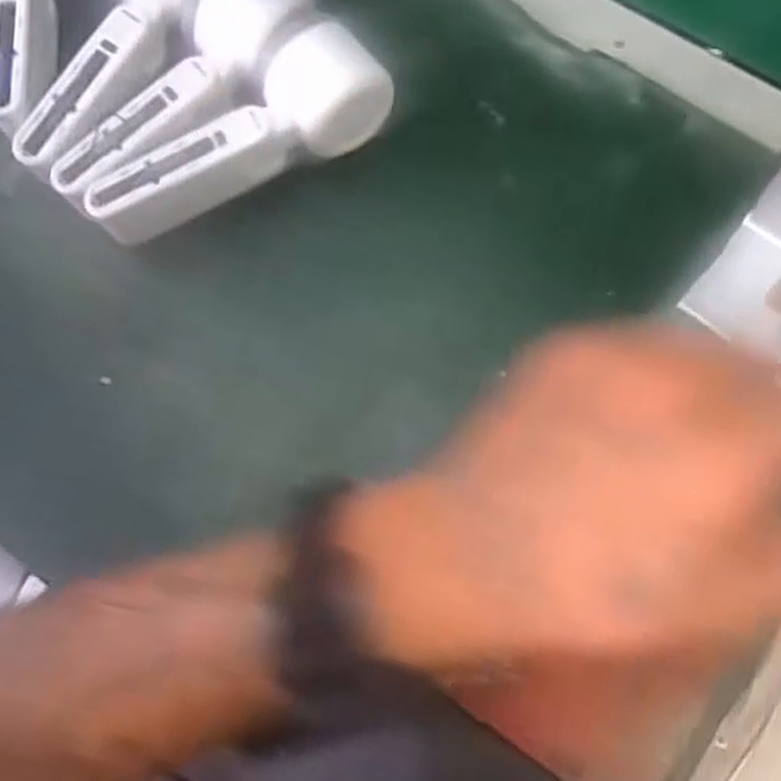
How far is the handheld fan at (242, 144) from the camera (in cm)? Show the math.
Edge pixels: (118, 241), (375, 56)
Real size ≈ 16.3 cm
Apparent size = √((375 - 118)² + (241 - 56)²) = 317 px
Focal length ≈ 880 px
Depth = focal length · real size / apparent size = 880 · 16.3 / 317 = 45.2 cm
